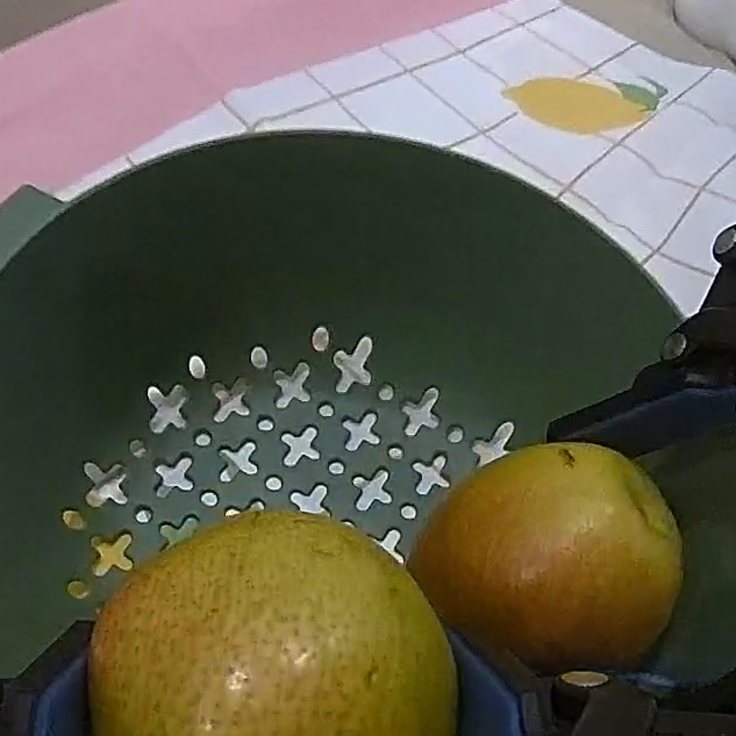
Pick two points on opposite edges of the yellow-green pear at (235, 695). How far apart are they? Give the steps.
Physical span: about 5.4 cm
Edge pixels: (88, 695), (457, 695)
Apparent span = 457 - 88 = 369 px
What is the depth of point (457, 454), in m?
0.281
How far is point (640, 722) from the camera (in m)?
0.090
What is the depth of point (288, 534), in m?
0.130
